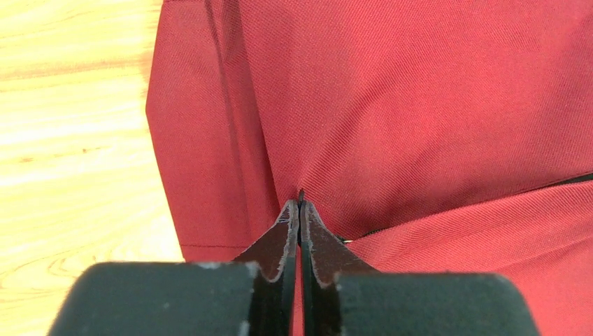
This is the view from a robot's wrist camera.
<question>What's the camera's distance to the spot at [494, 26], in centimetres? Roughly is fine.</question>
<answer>Approx. 19 cm.</answer>
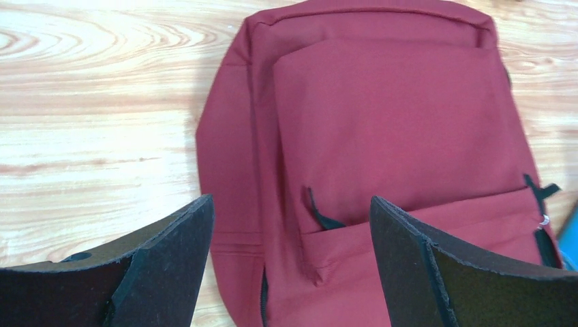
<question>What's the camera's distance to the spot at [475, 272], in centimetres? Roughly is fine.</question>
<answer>Approx. 6 cm.</answer>
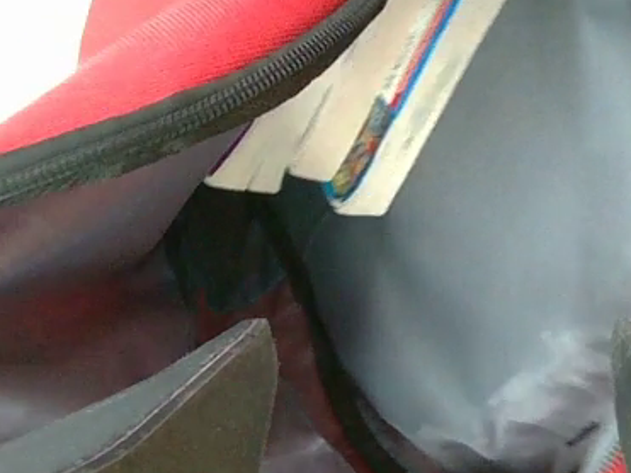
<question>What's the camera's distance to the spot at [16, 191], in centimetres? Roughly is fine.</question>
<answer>Approx. 17 cm.</answer>
